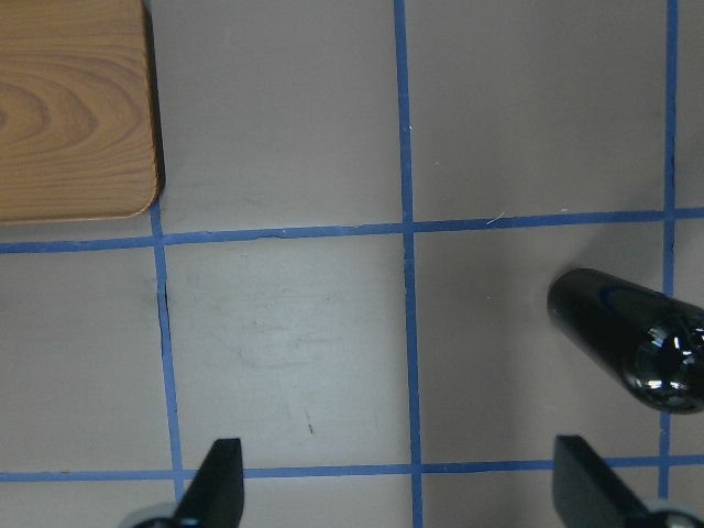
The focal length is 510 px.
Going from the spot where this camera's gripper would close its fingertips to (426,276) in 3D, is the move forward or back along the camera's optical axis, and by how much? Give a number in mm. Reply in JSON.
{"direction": "forward", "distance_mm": 325}

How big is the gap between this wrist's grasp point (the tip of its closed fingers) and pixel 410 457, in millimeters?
371

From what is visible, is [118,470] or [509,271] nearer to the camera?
[509,271]

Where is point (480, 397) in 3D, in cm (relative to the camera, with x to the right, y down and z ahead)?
(12.0, 13.1, 49.5)

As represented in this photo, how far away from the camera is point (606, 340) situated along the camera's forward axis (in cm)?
35.0

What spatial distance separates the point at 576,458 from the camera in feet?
0.43

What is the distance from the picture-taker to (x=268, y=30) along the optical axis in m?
0.47

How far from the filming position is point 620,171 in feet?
1.53

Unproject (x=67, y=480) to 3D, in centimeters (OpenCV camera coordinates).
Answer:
(-29.8, 22.4, 52.2)

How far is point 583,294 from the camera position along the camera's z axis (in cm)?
40.8

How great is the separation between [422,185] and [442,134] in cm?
5.0

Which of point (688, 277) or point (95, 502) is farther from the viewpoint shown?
point (95, 502)

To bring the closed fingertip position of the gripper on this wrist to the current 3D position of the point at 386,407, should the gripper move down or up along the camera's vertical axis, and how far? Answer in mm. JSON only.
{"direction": "down", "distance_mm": 84}

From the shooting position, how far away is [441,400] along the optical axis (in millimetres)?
497

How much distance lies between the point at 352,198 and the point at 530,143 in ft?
0.56

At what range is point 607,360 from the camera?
1.149ft

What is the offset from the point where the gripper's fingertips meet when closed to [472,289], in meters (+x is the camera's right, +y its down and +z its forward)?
(0.098, -0.033, 0.324)

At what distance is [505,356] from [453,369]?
0.167ft

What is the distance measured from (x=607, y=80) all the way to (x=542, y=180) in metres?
0.10

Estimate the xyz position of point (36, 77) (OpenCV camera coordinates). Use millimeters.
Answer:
(-303, -175, 479)

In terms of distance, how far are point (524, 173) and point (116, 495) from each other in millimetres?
518

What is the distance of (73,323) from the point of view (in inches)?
19.87

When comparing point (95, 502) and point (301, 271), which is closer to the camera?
point (301, 271)

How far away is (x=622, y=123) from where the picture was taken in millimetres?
463

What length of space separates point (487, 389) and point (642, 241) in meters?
0.20
